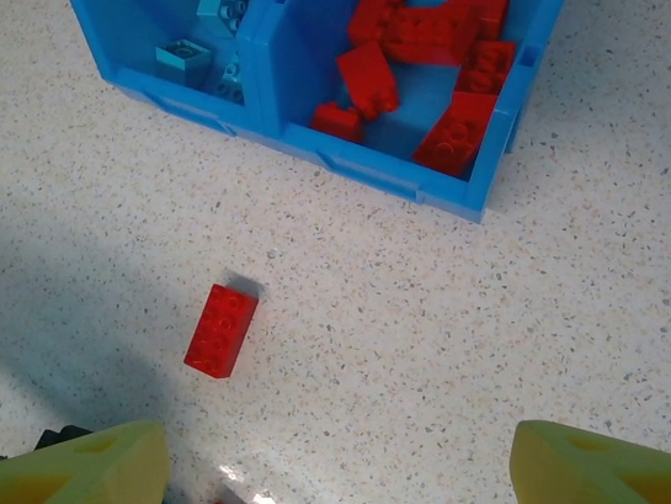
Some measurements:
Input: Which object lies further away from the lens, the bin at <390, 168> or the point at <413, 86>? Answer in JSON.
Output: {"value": "point at <413, 86>"}
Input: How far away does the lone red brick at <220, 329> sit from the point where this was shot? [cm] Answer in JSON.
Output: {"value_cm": 35.0}
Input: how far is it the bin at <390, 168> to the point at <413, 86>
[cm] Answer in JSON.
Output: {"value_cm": 9.7}
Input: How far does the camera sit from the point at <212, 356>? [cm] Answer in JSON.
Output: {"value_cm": 34.8}
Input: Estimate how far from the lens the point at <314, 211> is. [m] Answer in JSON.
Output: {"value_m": 0.370}
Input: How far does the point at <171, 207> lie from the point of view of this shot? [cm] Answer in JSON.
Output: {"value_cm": 40.2}
